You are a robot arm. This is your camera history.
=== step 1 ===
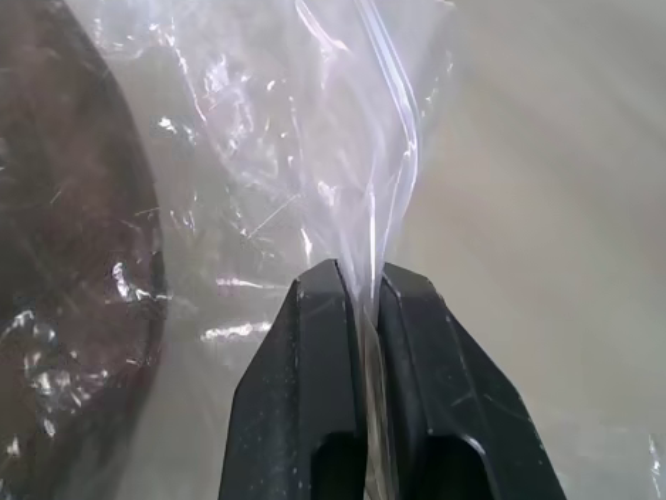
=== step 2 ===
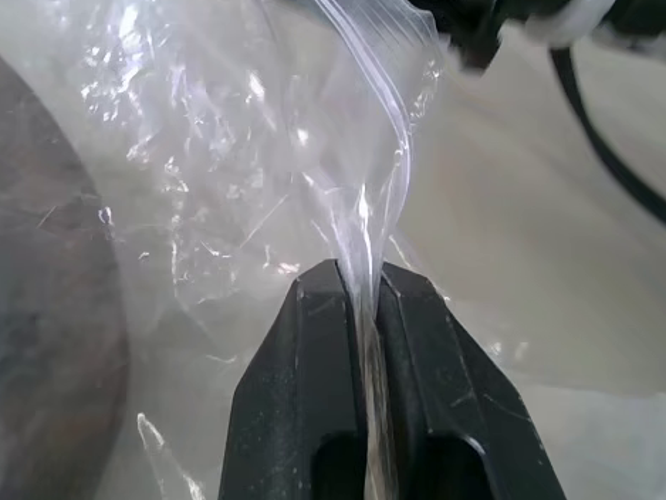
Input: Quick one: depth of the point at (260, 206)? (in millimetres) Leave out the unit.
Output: 113
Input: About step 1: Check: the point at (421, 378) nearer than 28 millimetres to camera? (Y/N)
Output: N
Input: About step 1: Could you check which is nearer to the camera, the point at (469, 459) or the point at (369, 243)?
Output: point at (469, 459)
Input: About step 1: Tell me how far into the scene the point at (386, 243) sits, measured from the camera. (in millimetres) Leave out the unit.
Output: 95
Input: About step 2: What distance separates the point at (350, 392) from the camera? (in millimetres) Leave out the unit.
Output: 64
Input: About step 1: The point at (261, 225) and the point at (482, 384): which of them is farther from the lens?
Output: point at (261, 225)
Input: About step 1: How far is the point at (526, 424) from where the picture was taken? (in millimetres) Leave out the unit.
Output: 65
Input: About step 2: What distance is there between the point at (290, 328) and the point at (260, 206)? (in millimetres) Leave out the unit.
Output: 46
